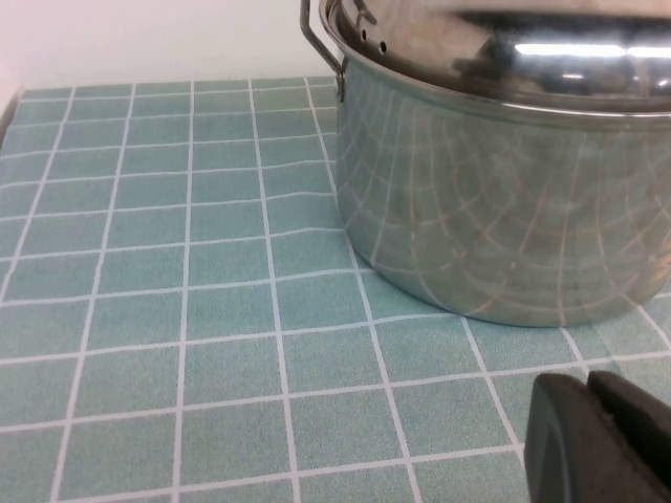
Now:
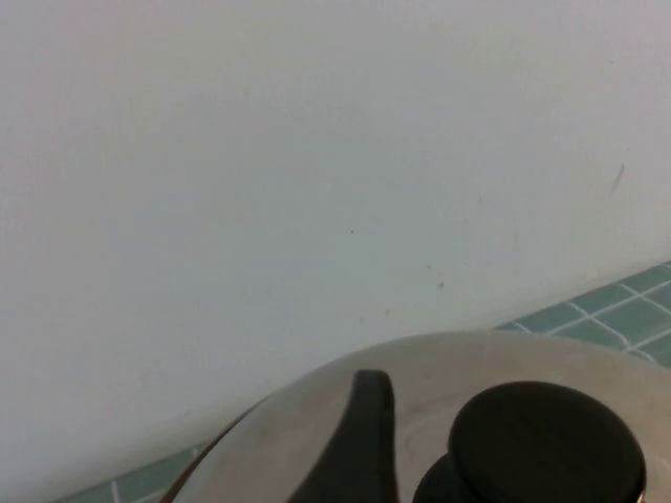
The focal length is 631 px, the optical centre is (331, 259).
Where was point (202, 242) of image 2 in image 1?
out of view
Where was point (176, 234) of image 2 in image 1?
out of view
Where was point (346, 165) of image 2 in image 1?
out of view
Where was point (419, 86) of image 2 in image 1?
out of view
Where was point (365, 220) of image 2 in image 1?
out of view
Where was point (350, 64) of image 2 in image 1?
out of view
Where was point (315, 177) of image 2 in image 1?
out of view
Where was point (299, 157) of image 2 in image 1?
out of view
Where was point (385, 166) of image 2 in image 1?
out of view
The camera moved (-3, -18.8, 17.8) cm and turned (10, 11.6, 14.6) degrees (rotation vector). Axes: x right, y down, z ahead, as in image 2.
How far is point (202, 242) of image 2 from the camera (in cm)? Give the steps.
In image 1: out of view, so can't triangulate
Estimated depth ≈ 36.4 cm
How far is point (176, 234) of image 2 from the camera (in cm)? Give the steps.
In image 1: out of view, so can't triangulate
Estimated depth ≈ 35.5 cm
